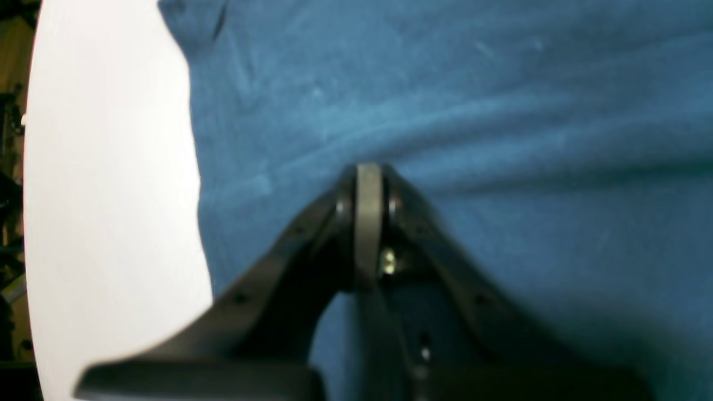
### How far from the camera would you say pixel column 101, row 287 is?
That's 19.8cm.

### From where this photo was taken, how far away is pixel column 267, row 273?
7.0cm or so.

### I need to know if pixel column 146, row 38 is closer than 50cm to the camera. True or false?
true

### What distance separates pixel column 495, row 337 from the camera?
Roughly 5.5cm.

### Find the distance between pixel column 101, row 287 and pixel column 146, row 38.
They're about 16.4cm apart.

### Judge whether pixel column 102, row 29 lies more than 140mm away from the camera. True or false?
true

